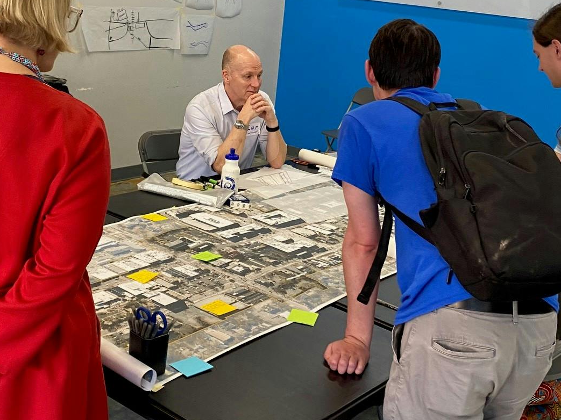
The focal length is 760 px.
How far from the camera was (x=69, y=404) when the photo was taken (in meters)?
1.50

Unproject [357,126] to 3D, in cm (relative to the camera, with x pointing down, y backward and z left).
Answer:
(-18, -165, -17)

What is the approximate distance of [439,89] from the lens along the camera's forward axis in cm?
605

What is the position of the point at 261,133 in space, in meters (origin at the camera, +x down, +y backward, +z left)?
(-0.38, -3.80, 0.10)

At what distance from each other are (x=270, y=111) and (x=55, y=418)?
2.25 meters

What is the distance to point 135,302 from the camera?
6.74ft

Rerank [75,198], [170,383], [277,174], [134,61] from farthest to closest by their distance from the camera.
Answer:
[134,61]
[277,174]
[170,383]
[75,198]

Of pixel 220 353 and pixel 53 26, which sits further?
pixel 220 353

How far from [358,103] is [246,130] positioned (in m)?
2.12

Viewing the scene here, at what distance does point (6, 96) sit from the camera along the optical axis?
134 centimetres

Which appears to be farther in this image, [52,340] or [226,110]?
[226,110]

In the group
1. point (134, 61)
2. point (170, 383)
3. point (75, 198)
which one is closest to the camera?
point (75, 198)

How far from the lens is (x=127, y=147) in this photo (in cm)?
562

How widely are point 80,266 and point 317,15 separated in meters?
5.36

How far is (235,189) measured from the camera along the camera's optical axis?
3.01 metres

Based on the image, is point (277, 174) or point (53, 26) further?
point (277, 174)

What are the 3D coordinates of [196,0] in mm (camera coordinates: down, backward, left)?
(-1610, -5752, 646)

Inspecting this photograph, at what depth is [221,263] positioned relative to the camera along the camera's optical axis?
2372mm

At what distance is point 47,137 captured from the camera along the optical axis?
1.36 m

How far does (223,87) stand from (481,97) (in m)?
2.82

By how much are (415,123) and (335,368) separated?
0.62 m

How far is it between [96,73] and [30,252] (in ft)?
13.0

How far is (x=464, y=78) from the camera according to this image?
5.75 m
